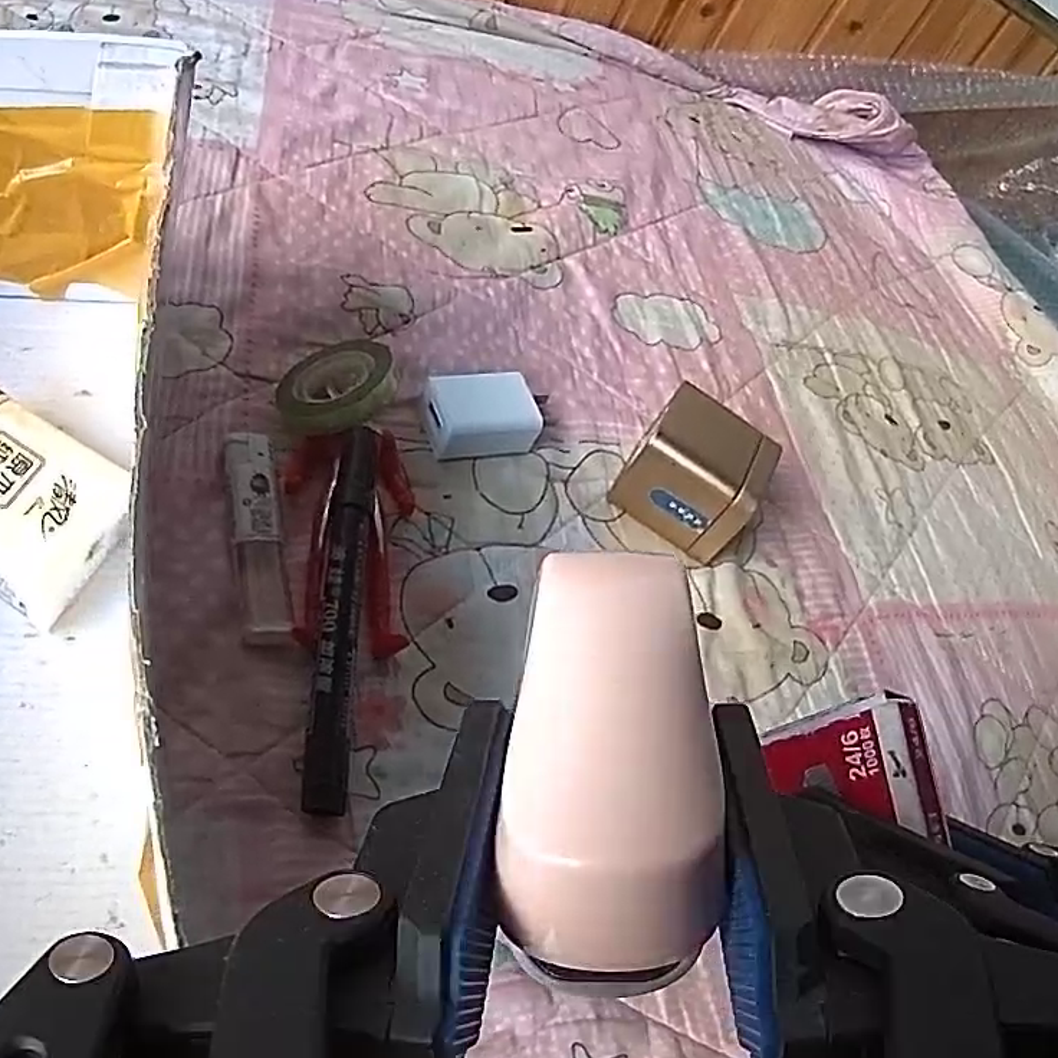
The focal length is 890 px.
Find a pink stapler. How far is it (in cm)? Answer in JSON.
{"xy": [608, 838], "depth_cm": 8.5}
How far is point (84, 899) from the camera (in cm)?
19.6
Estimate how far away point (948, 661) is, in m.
0.406
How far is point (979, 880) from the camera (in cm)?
13.3
